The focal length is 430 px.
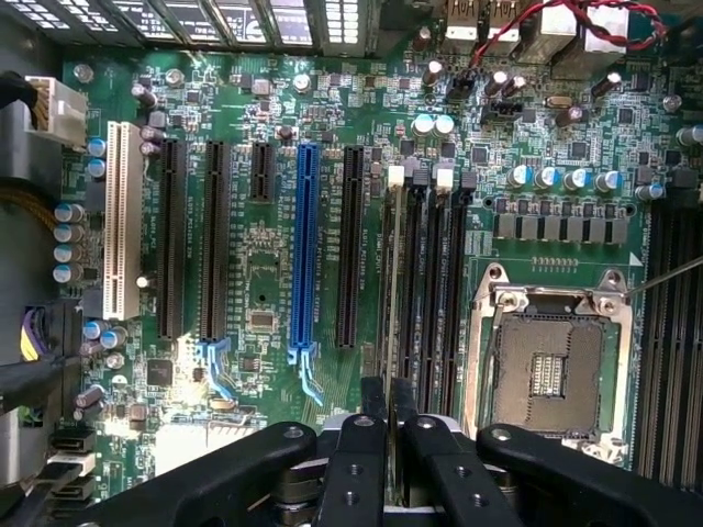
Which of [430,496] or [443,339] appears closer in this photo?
[430,496]

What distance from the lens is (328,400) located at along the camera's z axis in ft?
0.662

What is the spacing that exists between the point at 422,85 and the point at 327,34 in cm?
4.8

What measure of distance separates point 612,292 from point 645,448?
0.251 ft

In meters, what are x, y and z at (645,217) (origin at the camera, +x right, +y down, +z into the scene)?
(0.137, -0.024, 0.199)

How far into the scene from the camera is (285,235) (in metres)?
0.198

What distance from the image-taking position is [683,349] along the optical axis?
0.201 metres

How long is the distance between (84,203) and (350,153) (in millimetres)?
124

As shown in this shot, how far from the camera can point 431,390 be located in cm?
19.9

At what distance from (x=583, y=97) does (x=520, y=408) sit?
147mm

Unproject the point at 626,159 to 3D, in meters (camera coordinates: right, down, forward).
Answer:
(0.128, -0.050, 0.198)

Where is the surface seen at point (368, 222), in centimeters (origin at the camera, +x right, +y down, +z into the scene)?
(0.8, -2.1, 19.8)

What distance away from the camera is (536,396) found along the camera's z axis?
0.201m

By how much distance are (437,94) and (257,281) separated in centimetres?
11.9

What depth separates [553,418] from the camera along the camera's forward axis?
0.201m

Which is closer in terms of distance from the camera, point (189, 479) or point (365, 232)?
point (189, 479)

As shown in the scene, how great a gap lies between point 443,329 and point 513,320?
33 mm

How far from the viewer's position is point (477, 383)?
0.658ft

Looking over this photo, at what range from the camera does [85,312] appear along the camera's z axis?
0.193 meters

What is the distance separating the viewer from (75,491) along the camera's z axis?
0.638 feet

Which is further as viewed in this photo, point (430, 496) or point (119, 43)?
point (119, 43)
